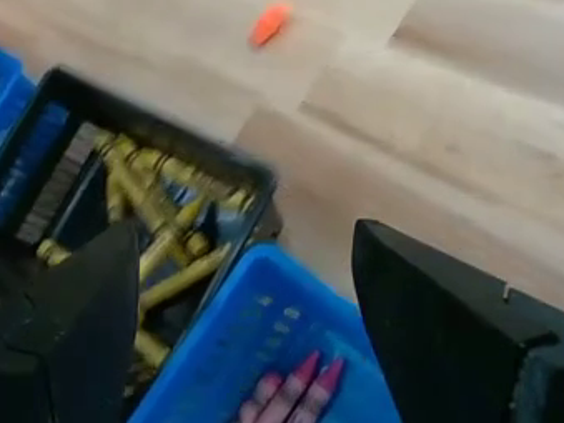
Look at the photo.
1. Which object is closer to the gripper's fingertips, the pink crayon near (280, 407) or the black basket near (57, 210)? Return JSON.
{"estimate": "pink crayon"}
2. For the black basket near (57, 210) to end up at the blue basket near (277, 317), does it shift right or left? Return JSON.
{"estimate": "right"}
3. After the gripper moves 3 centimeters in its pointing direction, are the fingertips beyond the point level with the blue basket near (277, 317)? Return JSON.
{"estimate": false}
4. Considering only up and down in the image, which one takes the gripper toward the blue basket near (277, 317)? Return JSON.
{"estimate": "down"}
